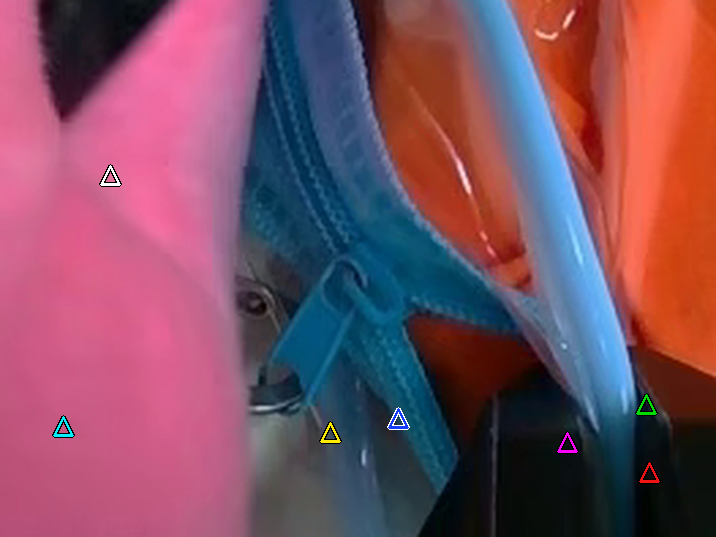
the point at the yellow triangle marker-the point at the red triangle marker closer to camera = point at the red triangle marker
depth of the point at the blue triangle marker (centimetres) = 10.3
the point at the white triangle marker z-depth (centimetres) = 7.9
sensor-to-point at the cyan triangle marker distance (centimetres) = 6.6
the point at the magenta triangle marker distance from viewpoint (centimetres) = 7.2
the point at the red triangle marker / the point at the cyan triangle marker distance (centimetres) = 3.8
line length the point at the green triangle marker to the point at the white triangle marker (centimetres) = 4.2
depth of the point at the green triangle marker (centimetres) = 7.6
